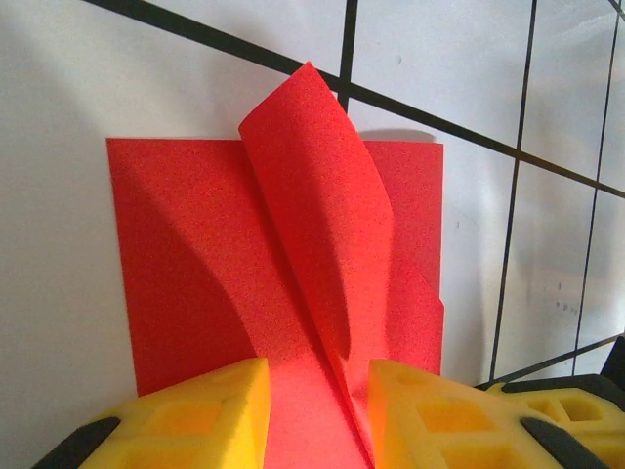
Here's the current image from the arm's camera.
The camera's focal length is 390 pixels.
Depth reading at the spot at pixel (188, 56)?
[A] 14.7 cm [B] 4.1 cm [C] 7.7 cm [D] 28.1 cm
C
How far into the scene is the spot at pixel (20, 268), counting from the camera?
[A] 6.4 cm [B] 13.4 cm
A
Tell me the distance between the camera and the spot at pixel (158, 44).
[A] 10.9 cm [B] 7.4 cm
B
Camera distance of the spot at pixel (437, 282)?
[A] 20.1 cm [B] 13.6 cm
B
